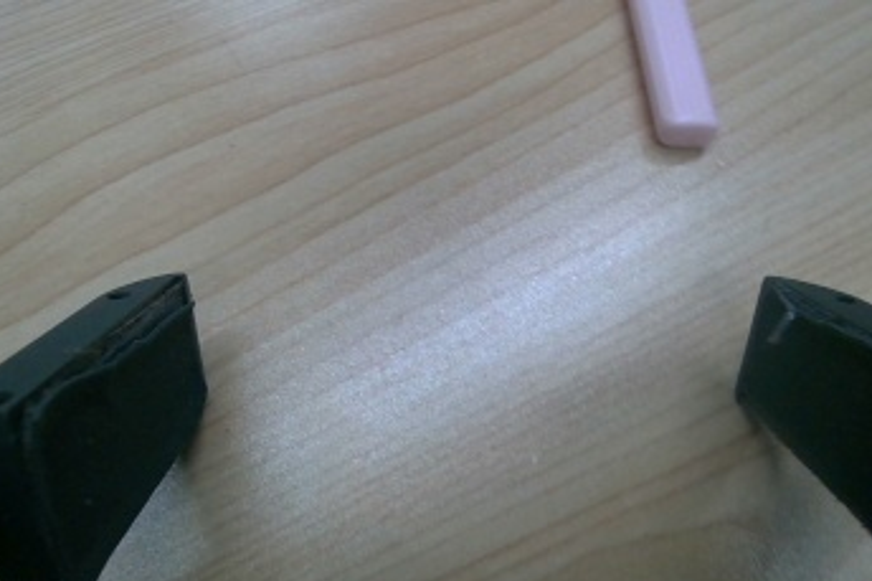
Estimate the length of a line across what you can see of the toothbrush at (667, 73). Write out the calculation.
Physical size ≈ 1.3 cm
Opposite edges: (641, 79), (703, 65)
Size in the image = √((703 - 641)² + (79 - 65)²) = 64 px
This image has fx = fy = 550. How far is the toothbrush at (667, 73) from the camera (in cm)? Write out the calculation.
Depth = focal length × physical size / size in the image = 550 × 1.3 / 64 = 11.2 cm
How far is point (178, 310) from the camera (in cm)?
7.8
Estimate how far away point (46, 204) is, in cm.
11.2
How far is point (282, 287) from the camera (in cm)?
10.6
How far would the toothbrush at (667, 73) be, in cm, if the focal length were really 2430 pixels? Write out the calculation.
Depth = focal length × physical size / size in the image = 2430 × 1.3 / 64 = 49.4 cm
